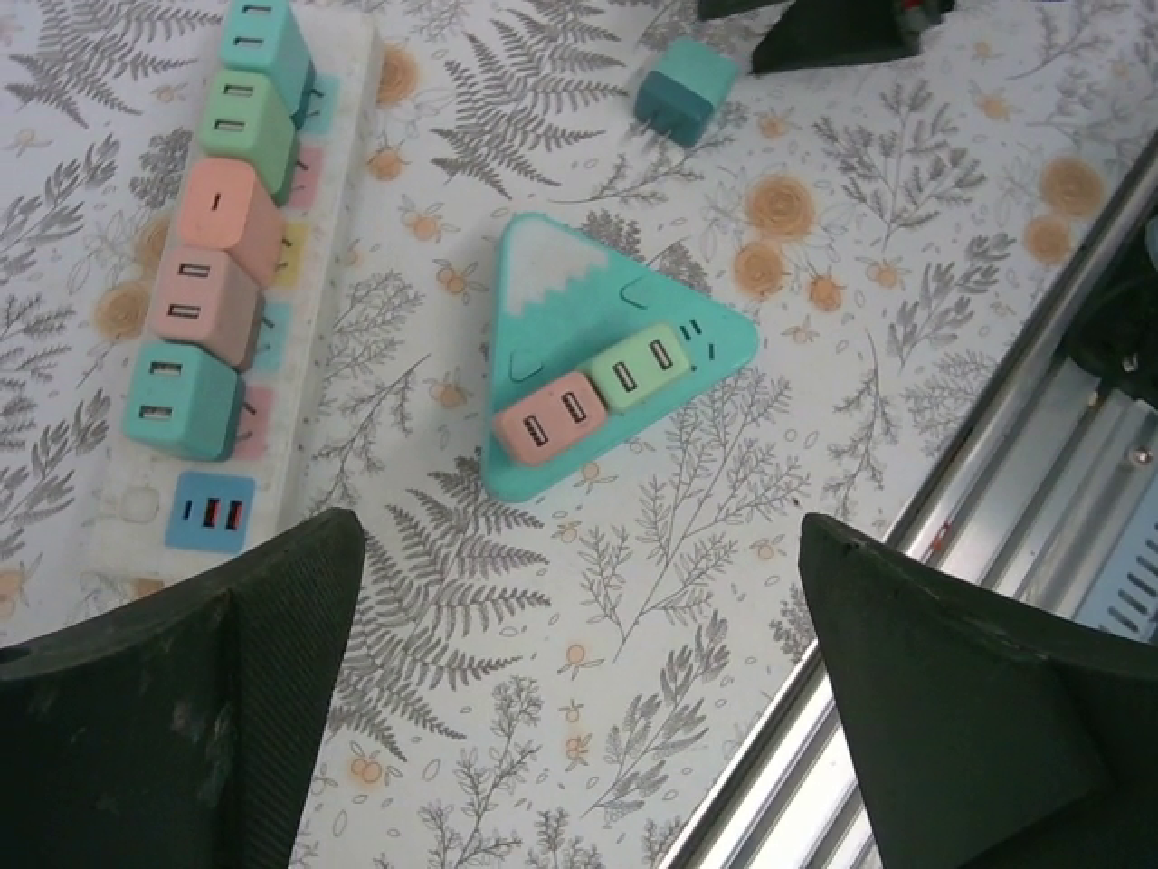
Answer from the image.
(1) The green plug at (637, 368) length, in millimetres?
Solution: 39
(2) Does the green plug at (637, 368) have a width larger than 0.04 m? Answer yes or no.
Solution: No
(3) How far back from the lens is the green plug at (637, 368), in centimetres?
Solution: 28.8
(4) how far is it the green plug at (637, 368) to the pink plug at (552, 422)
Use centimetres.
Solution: 4.1
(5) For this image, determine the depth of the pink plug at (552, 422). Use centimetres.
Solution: 28.1
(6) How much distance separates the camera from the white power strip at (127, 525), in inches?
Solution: 12.1
